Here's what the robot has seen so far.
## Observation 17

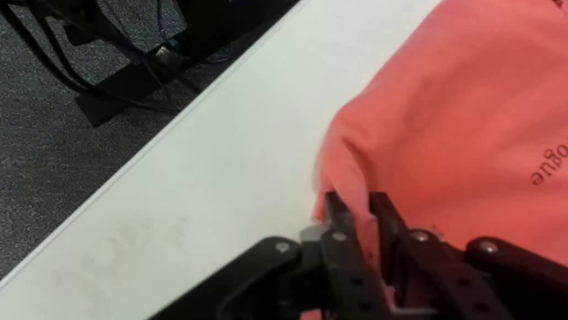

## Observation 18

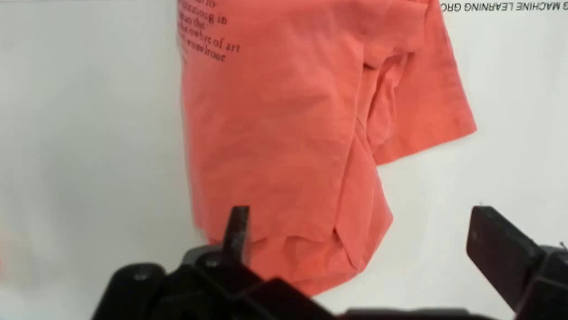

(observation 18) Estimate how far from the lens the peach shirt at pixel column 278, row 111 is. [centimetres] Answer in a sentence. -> The peach shirt at pixel column 278, row 111 lies at roughly 35 centimeters from the camera.
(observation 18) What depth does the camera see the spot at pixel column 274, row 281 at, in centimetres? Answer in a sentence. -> Looking through the camera, the spot at pixel column 274, row 281 is about 10 centimeters away.
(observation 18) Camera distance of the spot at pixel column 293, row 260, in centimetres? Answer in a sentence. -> In camera coordinates, the spot at pixel column 293, row 260 has a depth of 42 centimeters.
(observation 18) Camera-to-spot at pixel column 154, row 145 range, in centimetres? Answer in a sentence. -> In camera coordinates, the spot at pixel column 154, row 145 has a depth of 38 centimeters.
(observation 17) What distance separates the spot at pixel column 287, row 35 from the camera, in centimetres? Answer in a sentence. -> The spot at pixel column 287, row 35 appears at a camera distance of 18 centimeters.
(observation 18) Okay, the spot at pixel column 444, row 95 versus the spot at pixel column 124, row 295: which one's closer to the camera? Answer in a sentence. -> Of the spot at pixel column 444, row 95 and the spot at pixel column 124, row 295, the camera is closer to the spot at pixel column 124, row 295.
